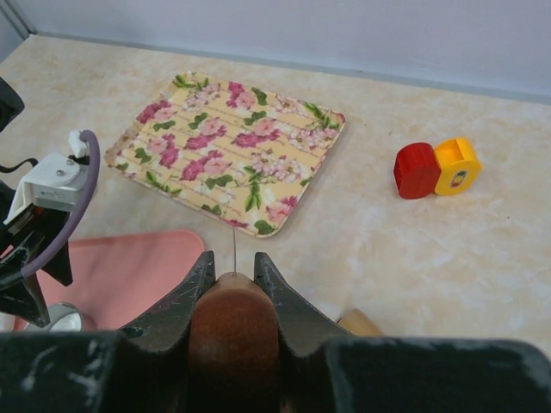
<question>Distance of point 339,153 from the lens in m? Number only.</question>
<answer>0.490</answer>
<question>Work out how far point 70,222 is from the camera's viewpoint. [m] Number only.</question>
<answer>0.281</answer>
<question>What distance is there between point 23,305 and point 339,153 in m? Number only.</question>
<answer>0.390</answer>
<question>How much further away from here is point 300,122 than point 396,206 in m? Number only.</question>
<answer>0.085</answer>
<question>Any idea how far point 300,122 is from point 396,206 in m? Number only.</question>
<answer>0.178</answer>
